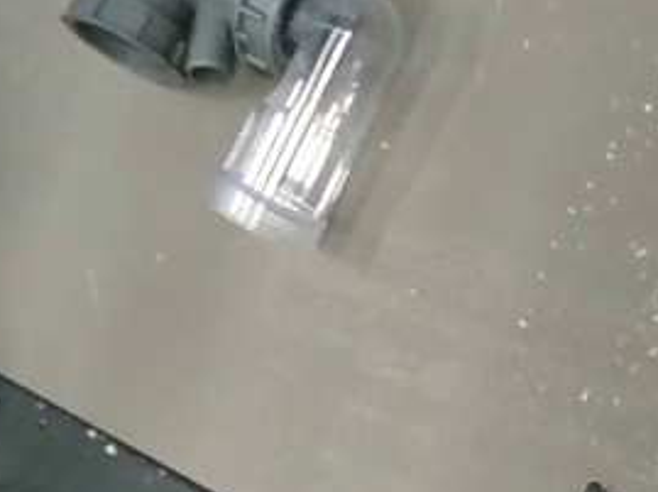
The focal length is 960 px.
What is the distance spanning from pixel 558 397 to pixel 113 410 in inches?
9.87

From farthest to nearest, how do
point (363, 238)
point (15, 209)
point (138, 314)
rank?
point (15, 209) → point (138, 314) → point (363, 238)

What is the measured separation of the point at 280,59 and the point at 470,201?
0.110m

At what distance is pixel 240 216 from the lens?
1.480 ft

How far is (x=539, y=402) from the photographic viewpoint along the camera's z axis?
407 mm

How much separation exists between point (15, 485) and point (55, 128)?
8.45 inches

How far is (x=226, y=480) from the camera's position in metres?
0.480

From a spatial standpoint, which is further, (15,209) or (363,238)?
(15,209)

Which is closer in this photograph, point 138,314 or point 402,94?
point 402,94

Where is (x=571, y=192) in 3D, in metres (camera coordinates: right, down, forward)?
(0.104, -0.022, 0.419)

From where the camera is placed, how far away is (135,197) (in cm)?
54.5

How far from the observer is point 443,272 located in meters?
0.442

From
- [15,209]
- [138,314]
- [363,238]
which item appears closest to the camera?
[363,238]

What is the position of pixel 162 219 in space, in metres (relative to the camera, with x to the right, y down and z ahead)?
(-0.092, -0.014, 0.533)

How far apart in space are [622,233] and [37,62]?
37.7cm

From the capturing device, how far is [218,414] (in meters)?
0.490

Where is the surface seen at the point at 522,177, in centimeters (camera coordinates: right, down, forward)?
(8.5, -2.9, 43.1)

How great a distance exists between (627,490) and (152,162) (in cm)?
30.8

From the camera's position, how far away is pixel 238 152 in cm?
45.4

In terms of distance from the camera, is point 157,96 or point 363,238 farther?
point 157,96

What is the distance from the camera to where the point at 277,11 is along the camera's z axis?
444 mm

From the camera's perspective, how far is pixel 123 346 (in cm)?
53.0

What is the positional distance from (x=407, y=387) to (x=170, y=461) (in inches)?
5.65
